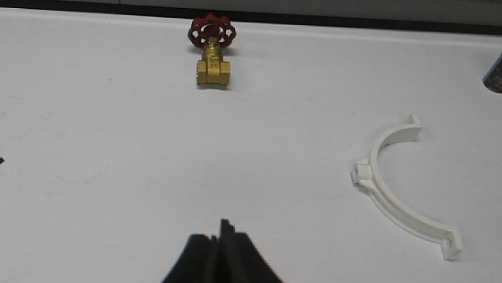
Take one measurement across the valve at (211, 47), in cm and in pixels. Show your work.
True size ≈ 7.4 cm
Endpoints: (210, 82), (212, 14)
Size in pixels = √((212 − 210)² + (82 − 14)²) = 68 px
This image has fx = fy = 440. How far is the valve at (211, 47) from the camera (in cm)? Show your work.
Distance = focal length × true size ÷ size in pixels = 440 × 7.4 ÷ 68 = 47.9 cm
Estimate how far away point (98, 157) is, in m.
0.394
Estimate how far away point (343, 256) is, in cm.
35.5
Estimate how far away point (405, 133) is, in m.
0.435
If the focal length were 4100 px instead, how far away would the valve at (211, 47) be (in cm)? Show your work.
Distance = focal length × true size ÷ size in pixels = 4100 × 7.4 ÷ 68 = 446.2 cm
